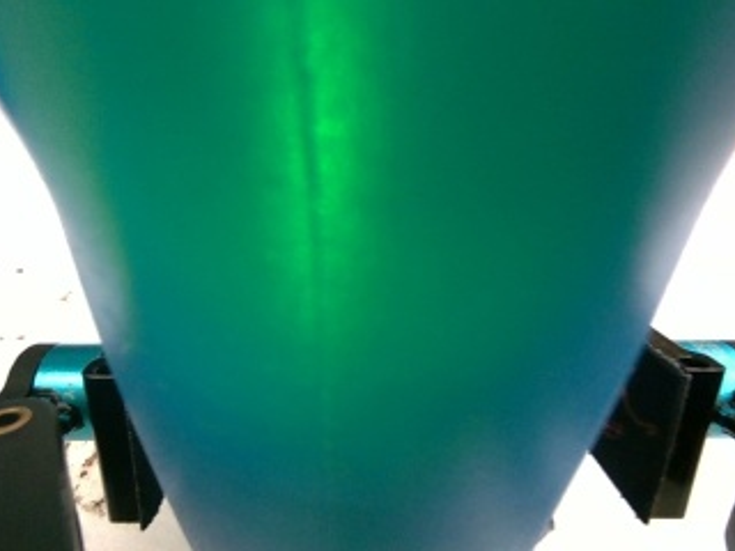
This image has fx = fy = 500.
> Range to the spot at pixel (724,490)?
About 15.4 centimetres
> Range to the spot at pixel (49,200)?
About 24.5 centimetres
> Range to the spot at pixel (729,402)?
About 8.0 centimetres
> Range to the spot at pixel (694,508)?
About 15.0 centimetres
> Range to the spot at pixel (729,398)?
About 8.0 centimetres
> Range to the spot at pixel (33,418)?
About 5.9 centimetres
